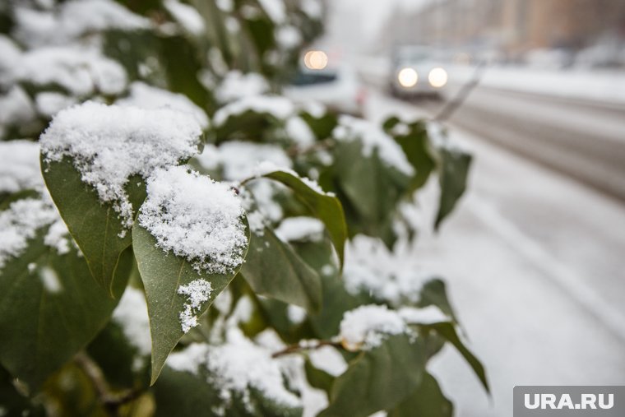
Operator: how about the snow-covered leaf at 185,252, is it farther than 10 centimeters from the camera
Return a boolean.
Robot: True
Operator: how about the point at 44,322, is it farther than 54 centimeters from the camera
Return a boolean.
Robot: False
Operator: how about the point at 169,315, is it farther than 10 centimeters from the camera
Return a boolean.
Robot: True
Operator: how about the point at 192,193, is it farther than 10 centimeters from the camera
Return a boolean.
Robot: True
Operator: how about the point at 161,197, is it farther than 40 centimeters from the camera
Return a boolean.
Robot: False
